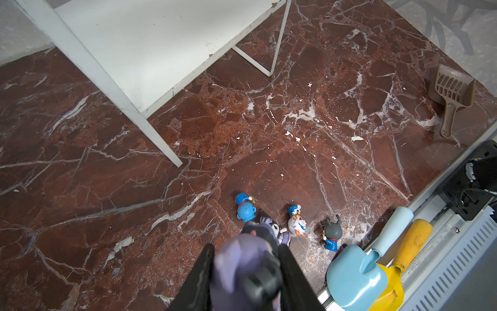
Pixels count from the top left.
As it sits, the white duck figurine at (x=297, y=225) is three centimetres tall.
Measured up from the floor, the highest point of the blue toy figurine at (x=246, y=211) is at three centimetres.
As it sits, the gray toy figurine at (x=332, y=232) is three centimetres tall.
